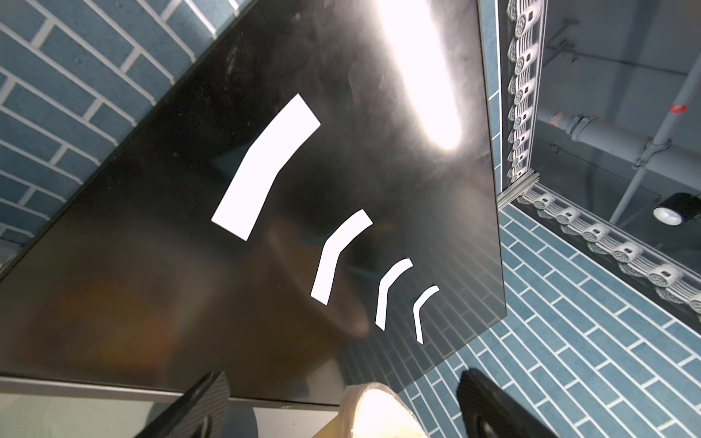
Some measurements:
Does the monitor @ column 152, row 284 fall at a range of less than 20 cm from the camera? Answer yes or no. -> Yes
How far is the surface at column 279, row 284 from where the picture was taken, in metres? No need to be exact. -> 0.20 m
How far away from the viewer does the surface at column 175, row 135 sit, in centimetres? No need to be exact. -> 11 cm
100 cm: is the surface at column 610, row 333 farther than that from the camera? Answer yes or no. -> No
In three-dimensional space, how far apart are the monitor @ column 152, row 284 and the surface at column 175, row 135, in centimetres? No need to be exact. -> 9 cm
